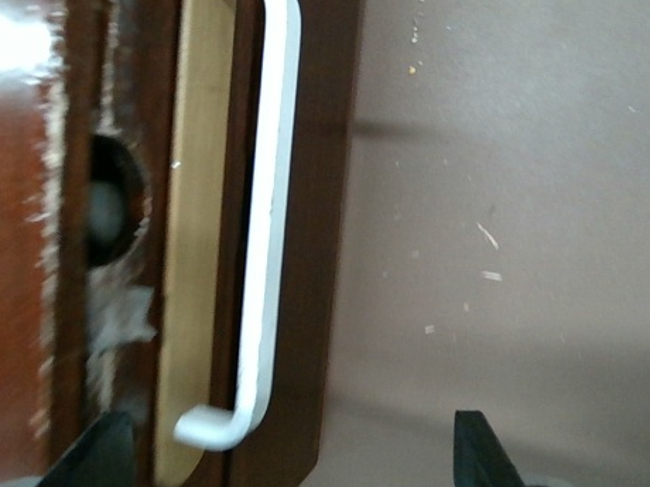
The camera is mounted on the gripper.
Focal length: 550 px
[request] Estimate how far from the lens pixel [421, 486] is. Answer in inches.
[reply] 13.0 in
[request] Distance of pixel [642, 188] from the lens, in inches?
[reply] 10.7 in
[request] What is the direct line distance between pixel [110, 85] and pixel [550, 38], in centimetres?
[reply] 23.0 cm
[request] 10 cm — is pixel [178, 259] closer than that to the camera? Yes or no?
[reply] No
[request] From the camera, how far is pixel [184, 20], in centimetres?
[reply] 17.0 cm
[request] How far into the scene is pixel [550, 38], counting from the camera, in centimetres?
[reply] 28.1 cm
